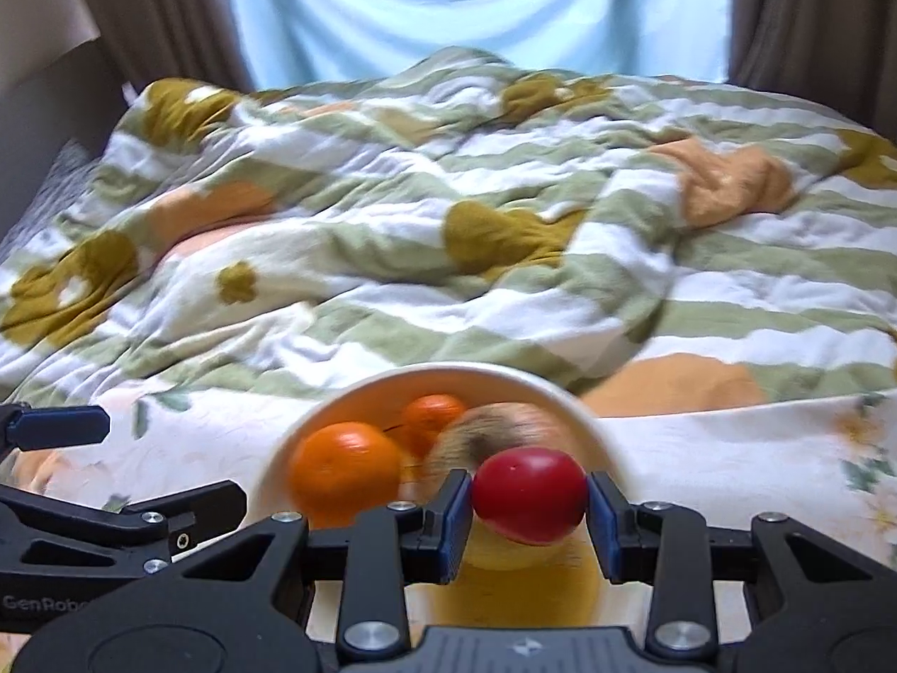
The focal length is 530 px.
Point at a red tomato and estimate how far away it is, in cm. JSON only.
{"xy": [527, 492], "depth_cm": 12.7}
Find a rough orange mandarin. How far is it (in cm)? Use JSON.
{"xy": [346, 467], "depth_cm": 22.4}
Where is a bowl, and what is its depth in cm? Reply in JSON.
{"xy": [378, 399], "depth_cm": 27.2}
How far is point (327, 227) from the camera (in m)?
0.656
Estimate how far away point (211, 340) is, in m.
0.608
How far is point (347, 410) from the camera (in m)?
0.268
